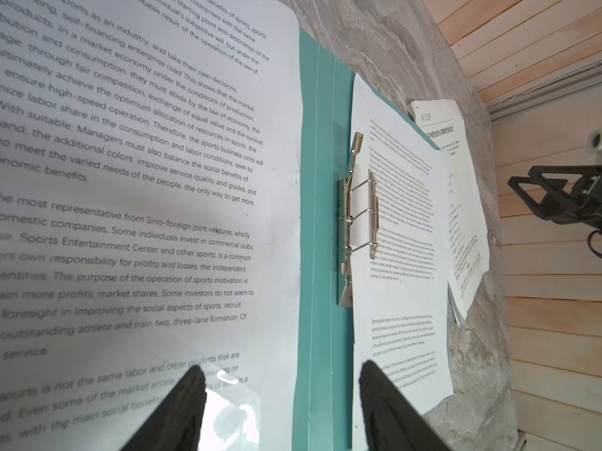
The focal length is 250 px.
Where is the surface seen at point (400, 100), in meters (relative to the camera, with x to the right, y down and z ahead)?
(0.121, -0.143, 0.324)

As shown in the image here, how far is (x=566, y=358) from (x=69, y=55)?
2.855ft

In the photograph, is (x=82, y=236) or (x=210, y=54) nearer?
(x=82, y=236)

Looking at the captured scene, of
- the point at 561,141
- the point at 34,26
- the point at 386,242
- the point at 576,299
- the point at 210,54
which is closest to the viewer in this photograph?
the point at 34,26

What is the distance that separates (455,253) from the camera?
398 millimetres

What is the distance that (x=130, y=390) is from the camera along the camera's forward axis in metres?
0.102

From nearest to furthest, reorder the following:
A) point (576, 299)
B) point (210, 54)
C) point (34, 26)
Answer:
point (34, 26), point (210, 54), point (576, 299)

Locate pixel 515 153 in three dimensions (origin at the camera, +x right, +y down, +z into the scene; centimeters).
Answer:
(54.4, -17.2, 69.6)

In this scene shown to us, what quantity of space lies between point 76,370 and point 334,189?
7.27 inches

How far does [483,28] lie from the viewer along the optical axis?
0.507 metres

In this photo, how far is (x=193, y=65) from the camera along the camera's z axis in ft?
0.452

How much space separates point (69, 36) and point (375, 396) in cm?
17.5

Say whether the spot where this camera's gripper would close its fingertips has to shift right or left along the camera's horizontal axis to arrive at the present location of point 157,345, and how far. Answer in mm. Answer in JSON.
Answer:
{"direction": "left", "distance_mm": 58}

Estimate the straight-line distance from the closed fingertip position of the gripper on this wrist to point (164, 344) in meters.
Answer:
0.060

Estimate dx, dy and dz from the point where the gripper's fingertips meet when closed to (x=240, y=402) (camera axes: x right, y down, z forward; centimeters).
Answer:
(-2.6, 3.8, 4.2)

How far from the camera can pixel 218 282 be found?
134 mm

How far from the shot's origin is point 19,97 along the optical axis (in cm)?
8.8

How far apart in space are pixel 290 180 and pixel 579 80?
0.791 metres

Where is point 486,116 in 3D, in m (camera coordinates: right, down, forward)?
(0.439, -0.243, 0.647)

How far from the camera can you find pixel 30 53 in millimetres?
92

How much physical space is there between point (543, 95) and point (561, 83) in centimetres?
3.2

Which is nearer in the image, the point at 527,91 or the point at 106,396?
the point at 106,396

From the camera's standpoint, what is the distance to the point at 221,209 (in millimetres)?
140

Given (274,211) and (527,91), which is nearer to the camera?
(274,211)

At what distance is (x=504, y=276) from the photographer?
1.992 ft

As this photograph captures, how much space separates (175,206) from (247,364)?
9.1 cm

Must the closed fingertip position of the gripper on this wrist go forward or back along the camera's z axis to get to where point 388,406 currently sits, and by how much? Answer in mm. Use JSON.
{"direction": "back", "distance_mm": 21}
